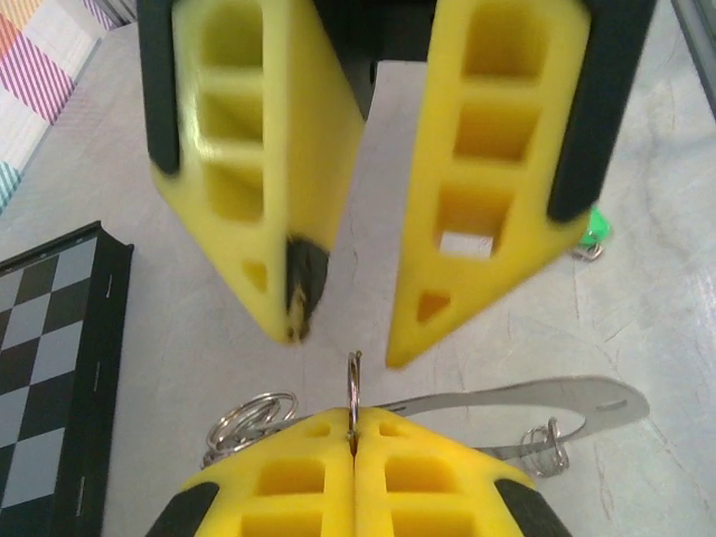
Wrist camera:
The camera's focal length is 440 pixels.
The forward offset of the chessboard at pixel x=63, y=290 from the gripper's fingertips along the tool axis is 0.243 meters.
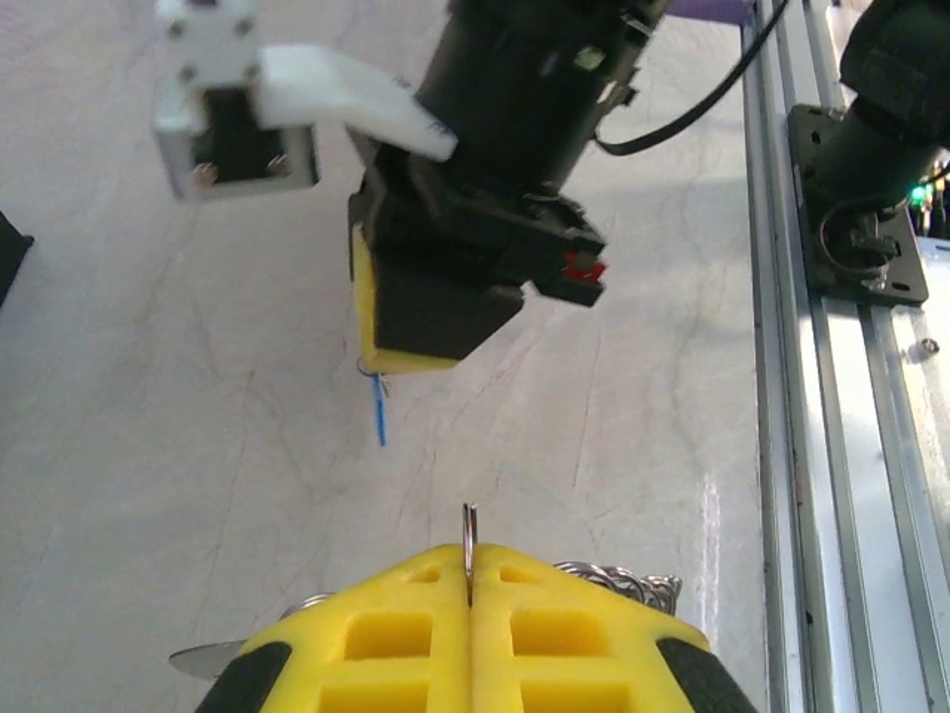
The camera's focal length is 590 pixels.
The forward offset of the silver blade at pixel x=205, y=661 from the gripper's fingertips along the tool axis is 0.097 meters.
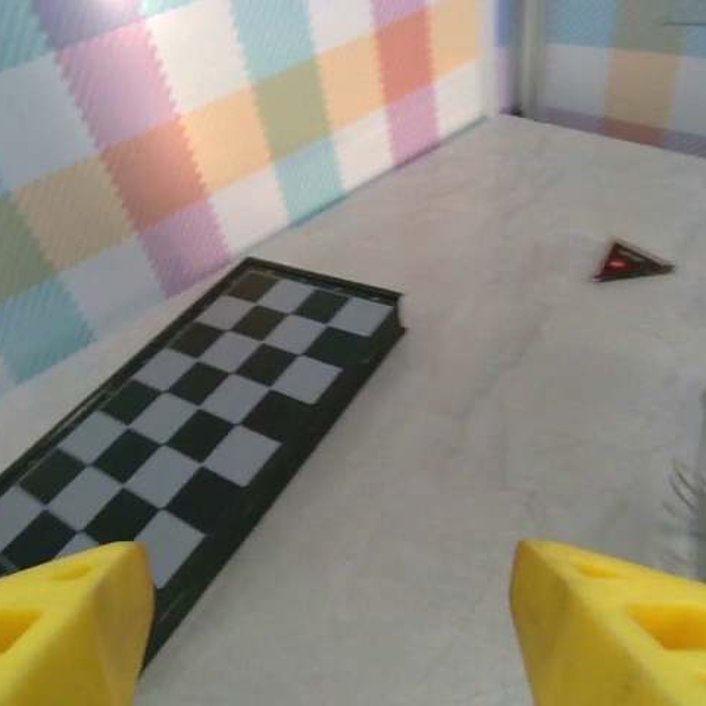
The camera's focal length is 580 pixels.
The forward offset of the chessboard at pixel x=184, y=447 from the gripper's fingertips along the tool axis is 0.275 meters.
